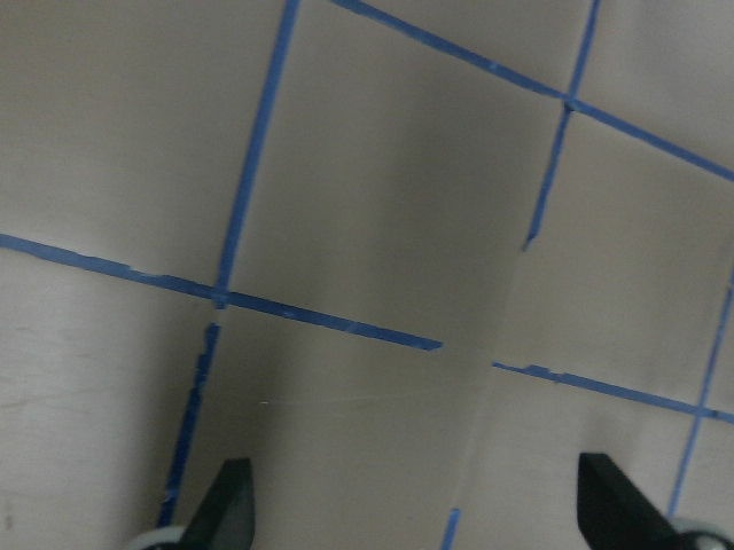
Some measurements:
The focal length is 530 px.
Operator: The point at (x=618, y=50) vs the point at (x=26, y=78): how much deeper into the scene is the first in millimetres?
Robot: 75
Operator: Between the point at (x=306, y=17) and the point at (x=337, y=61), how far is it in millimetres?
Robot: 38
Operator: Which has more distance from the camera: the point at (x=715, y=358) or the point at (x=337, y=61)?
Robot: point at (x=715, y=358)
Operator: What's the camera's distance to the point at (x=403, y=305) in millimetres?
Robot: 435
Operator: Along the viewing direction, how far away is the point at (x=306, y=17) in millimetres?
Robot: 395
